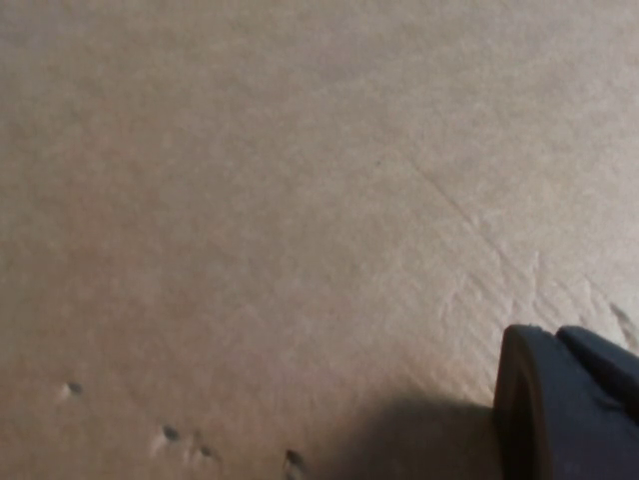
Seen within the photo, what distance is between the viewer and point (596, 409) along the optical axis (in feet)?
0.286

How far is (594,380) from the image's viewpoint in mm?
96

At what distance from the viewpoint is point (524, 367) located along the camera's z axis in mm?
101

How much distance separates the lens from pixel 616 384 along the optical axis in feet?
0.307

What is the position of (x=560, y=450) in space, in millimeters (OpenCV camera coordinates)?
(31, 25, 77)

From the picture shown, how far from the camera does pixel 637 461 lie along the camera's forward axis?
74 mm

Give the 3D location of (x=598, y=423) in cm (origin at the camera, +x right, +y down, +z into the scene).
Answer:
(3.9, 2.4, 8.3)

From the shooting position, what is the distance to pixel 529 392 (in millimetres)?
95

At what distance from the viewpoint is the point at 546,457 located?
7.6 cm

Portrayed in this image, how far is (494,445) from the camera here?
0.113m

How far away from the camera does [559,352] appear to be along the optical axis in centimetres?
10.5

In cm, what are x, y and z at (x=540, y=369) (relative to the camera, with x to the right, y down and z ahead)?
(3.7, 2.0, 9.8)
